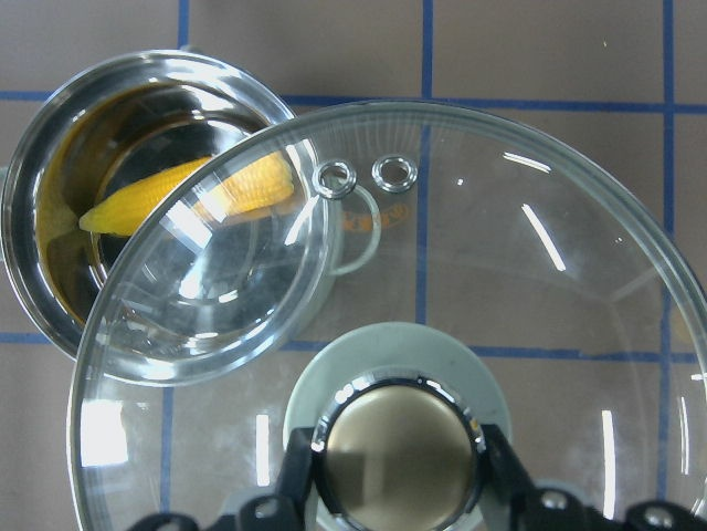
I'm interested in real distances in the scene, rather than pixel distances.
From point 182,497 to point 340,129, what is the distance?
0.517 feet

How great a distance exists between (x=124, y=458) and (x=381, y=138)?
161 millimetres

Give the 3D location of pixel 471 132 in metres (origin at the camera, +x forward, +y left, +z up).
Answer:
(0.205, -0.044, 0.052)

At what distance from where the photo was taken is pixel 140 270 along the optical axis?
0.659 ft

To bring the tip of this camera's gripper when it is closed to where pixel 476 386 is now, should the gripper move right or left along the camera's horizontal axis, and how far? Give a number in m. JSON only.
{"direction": "right", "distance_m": 0.026}

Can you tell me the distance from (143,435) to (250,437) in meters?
0.042

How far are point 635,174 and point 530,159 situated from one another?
35.1 centimetres

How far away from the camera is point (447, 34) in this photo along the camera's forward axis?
0.495 m

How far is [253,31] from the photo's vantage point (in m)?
0.497

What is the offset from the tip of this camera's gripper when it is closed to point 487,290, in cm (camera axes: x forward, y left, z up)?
(5.7, -4.3, 4.8)

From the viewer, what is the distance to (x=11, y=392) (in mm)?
500

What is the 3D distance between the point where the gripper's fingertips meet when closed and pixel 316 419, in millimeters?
27

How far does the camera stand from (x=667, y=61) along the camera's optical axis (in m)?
0.492

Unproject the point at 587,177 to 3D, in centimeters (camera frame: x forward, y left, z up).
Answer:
(20.1, -8.9, 3.3)

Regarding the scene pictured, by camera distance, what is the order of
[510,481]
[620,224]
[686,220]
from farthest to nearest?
[686,220] > [620,224] > [510,481]

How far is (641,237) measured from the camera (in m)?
0.199

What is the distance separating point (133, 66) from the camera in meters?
0.371

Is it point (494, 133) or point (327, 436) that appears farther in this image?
point (494, 133)

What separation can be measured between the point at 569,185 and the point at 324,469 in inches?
5.65

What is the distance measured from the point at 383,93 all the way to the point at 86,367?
15.11 inches

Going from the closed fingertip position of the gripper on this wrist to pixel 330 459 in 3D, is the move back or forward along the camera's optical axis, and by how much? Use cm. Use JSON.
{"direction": "back", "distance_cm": 2.3}

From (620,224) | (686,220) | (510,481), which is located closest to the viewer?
(510,481)

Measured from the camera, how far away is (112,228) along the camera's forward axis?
16.76 inches

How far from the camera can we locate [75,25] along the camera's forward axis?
19.70 inches

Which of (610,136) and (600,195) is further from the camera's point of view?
(610,136)

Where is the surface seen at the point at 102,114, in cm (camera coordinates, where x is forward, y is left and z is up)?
(39.3, 19.9, 11.4)

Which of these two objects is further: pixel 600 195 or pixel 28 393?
pixel 28 393
